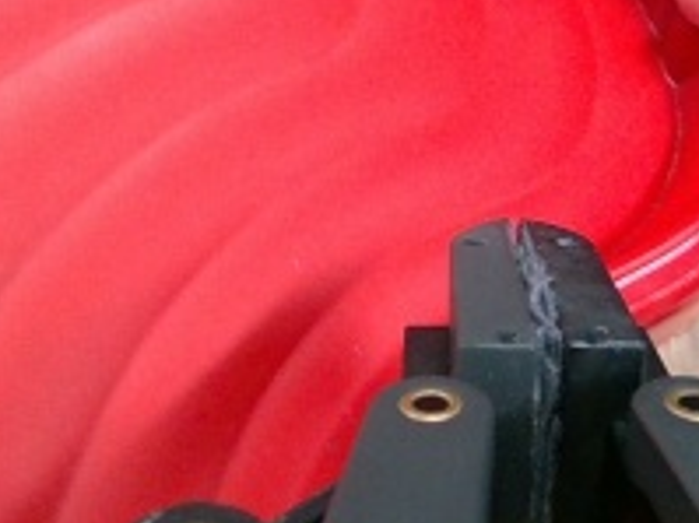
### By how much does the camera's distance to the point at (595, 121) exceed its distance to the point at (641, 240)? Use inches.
By about 0.9 in.

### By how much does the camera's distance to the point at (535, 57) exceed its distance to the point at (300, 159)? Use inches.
By about 1.1 in.

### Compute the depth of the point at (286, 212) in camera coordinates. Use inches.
5.1 in.

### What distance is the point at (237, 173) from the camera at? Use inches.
It's about 5.0 in away.

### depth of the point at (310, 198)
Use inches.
The depth is 5.2 in.

